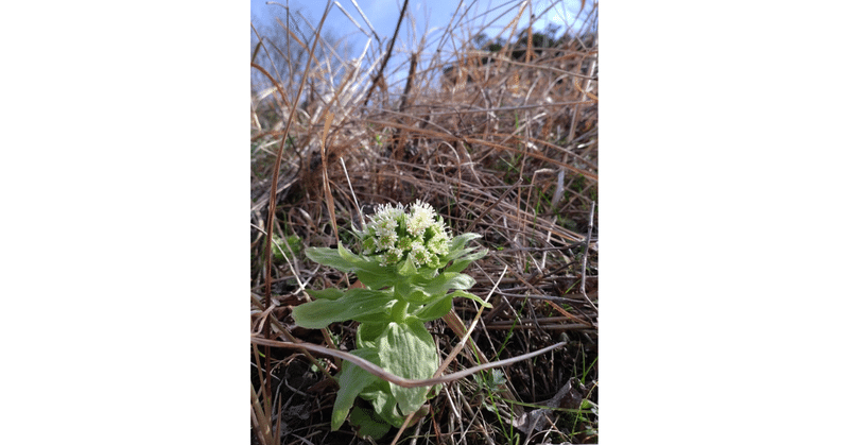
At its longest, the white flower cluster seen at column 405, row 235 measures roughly six centimetres.
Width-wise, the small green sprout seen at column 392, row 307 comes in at twelve centimetres.
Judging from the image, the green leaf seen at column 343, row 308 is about seven centimetres long.
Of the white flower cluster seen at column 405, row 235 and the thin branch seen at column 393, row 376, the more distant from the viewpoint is the white flower cluster.
